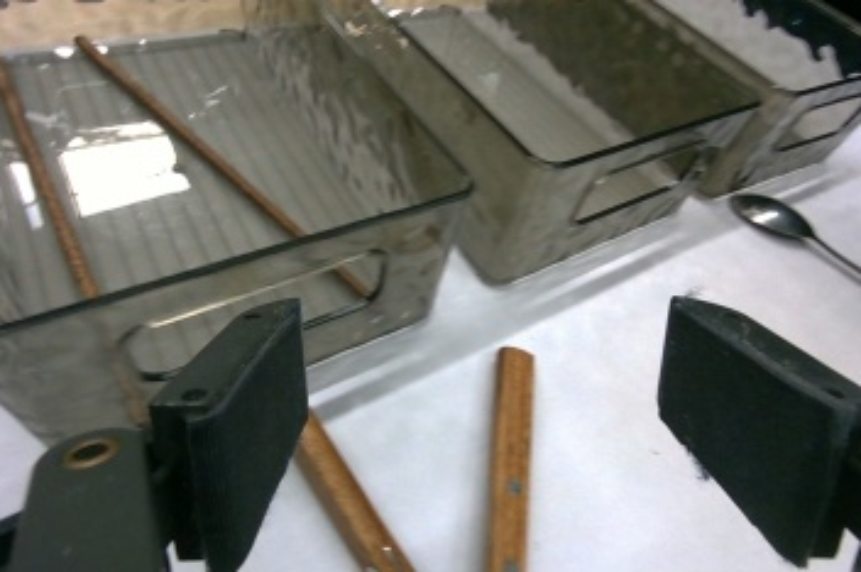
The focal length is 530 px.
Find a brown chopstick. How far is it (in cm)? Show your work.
Pixel: (382, 561)
Edge pixels: (332, 519), (365, 498)
Apparent span = sqrt((365 - 332)^2 + (519 - 498)^2) = 39 px
Real span: about 1.2 cm
Distance from the camera = focal length * real span / apparent span = 530 * 1.2 / 39 = 16.3 cm
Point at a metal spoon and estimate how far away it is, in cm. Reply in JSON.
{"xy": [761, 211], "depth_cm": 33.2}
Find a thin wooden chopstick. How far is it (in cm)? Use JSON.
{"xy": [512, 411], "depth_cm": 20.6}
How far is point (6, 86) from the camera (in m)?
0.273
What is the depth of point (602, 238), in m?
0.283
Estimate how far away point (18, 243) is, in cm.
22.1
